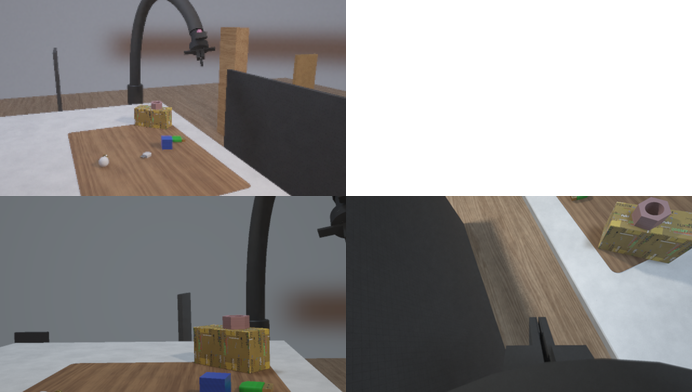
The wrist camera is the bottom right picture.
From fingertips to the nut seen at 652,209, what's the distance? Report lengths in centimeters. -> 28.6
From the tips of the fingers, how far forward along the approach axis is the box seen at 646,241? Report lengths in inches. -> 7.3
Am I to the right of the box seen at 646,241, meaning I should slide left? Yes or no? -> no
